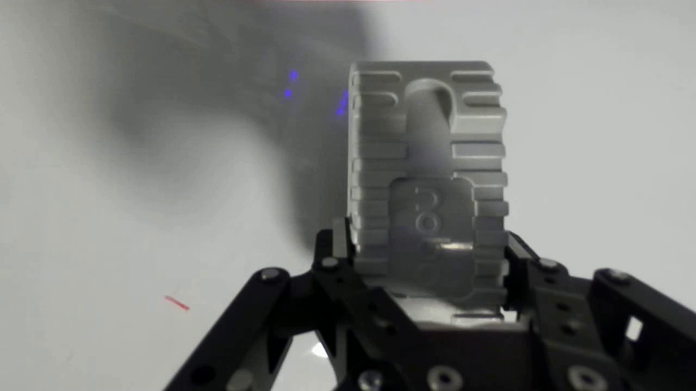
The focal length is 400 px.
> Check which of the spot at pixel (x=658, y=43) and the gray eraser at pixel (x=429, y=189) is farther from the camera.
spot at pixel (x=658, y=43)
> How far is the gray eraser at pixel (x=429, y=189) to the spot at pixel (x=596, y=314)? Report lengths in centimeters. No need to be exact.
6
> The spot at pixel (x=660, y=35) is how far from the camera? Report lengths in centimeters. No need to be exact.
30
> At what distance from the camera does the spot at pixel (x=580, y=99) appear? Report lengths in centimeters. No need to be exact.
29
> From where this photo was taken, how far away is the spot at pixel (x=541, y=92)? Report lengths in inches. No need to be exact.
11
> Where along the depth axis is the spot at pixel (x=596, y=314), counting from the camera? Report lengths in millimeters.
119
